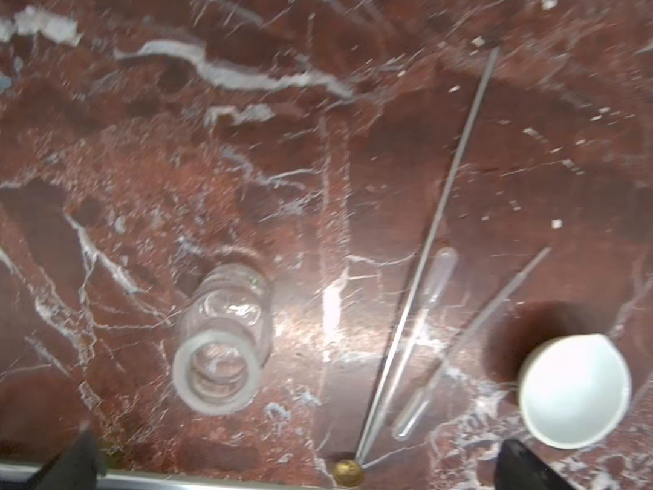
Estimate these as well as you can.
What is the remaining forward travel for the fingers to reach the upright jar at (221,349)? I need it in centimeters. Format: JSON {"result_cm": 6.9}
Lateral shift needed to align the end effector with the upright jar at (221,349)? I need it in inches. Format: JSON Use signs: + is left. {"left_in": 1.1}
